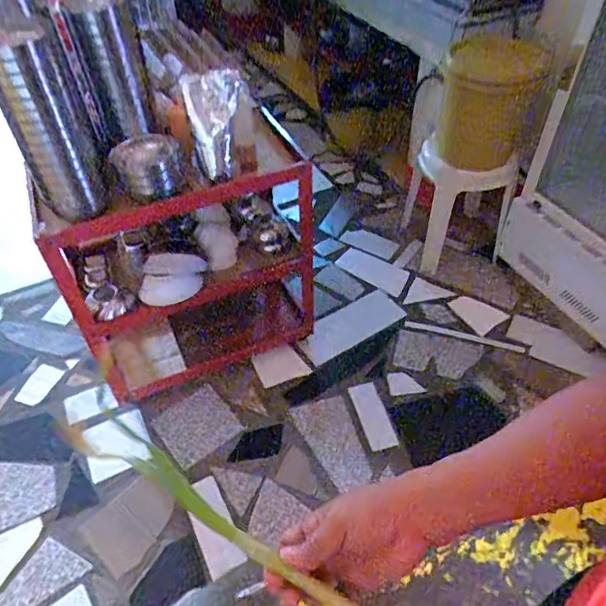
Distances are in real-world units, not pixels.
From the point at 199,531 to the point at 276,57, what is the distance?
77.04 inches

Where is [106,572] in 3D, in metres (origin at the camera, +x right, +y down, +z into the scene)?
(-0.499, 0.684, 1.304)

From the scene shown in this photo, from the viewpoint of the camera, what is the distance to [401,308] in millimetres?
1885

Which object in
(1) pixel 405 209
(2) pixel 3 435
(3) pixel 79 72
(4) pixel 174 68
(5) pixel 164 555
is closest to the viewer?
(3) pixel 79 72

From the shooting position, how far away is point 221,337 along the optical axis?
1.621 metres

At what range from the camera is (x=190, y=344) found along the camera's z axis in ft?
5.336

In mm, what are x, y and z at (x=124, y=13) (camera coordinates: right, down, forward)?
(-381, -616, 1094)

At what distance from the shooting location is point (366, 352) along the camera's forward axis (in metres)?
1.674

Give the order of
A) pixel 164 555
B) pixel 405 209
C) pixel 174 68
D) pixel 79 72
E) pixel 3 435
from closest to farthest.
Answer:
pixel 79 72, pixel 164 555, pixel 174 68, pixel 3 435, pixel 405 209

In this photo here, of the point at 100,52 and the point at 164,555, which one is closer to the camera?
the point at 100,52

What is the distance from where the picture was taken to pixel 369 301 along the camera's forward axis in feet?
6.279

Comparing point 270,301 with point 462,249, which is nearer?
point 270,301

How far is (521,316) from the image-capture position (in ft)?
5.929

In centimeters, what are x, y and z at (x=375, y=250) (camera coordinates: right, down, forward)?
(29.6, -21.3, 209.1)

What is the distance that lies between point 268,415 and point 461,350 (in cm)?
68.8

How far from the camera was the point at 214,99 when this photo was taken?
112.7cm

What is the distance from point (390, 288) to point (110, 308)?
120.2 centimetres

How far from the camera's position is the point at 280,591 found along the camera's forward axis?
1.279m

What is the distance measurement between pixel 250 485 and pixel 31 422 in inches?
29.70

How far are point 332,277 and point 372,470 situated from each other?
33.67 inches

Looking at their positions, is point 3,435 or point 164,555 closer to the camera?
point 164,555

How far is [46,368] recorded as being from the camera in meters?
1.726

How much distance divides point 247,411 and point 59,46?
111.0 cm
